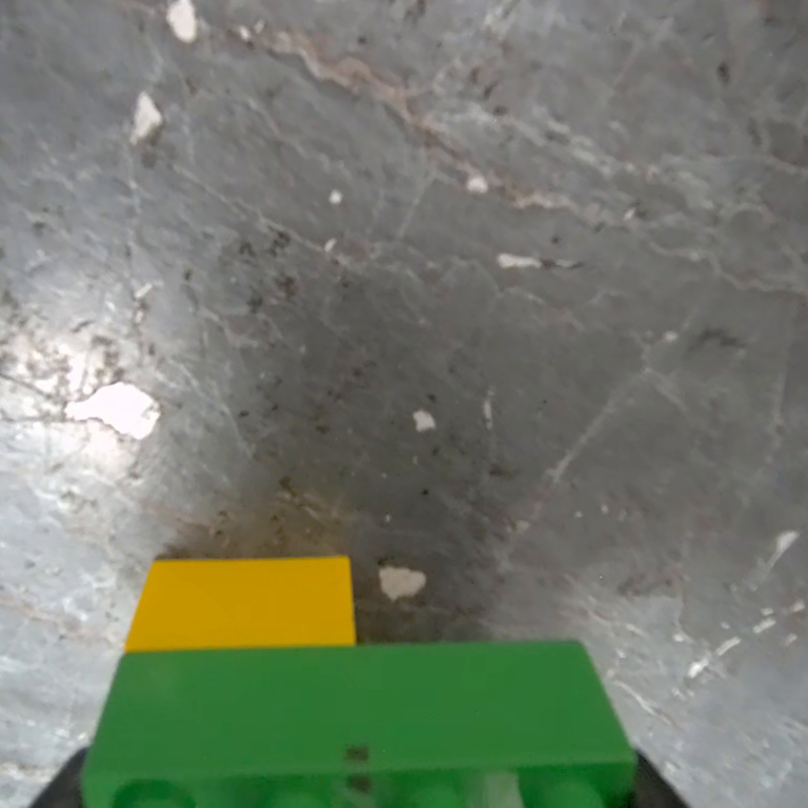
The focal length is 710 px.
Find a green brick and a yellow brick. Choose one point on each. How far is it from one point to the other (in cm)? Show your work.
Green brick: pixel (361, 720), depth ≈ 9.5 cm
Yellow brick: pixel (241, 603), depth ≈ 10.2 cm
Gap in the image plane ≈ 2.2 cm
Depth gap = 10.2 - 9.5 = 0.7 cm
Straight-line distance = √(gap in the image plane² + depth gap²) = √(2.2² + 0.7²) = 2.3 cm
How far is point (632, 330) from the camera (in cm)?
9.8
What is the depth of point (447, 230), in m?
0.091
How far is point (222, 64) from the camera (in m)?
0.083
